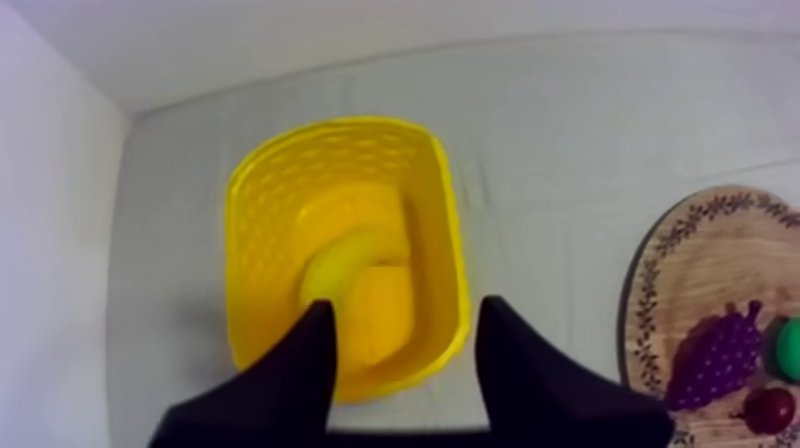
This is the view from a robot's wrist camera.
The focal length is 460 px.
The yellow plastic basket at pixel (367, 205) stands 11.8 cm high.
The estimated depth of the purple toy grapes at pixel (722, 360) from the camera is 34.3 cm.
